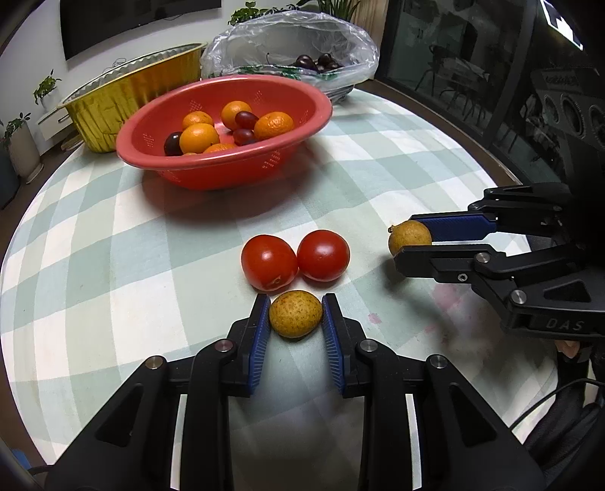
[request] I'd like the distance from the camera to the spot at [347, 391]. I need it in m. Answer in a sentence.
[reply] It's about 0.066 m away.
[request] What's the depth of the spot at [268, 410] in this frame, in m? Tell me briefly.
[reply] About 0.097 m from the camera.
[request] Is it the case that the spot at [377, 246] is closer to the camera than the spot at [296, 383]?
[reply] no
